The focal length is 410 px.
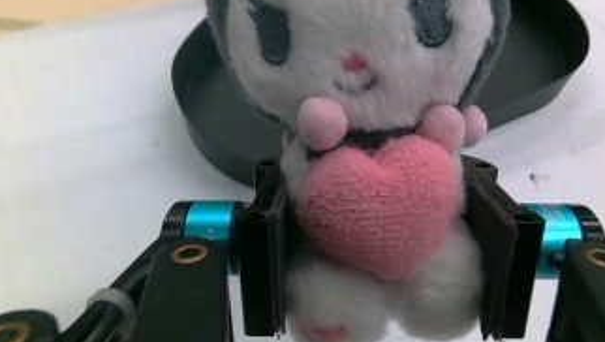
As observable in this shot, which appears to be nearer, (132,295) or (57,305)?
(132,295)

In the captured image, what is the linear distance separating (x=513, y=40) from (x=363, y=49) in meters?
0.311

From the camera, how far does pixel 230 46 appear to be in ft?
0.216

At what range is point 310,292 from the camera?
0.077 m

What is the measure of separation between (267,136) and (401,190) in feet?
0.647

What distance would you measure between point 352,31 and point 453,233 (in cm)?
4.5

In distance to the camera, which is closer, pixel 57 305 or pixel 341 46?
pixel 341 46

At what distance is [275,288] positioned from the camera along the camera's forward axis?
0.252ft

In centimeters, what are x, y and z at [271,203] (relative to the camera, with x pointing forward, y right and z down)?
(7.8, -0.6, 0.6)

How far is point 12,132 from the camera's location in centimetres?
25.6

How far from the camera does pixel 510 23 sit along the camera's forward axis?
0.323 meters

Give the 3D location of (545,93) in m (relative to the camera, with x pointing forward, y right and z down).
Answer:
(0.255, 0.160, -0.051)

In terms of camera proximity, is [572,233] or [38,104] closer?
[572,233]

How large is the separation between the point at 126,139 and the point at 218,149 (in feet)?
0.236

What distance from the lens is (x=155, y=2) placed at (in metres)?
0.352

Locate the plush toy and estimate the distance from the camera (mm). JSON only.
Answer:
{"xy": [361, 128], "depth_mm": 67}

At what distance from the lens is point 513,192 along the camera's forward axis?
238 millimetres

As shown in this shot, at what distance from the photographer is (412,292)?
0.076 meters
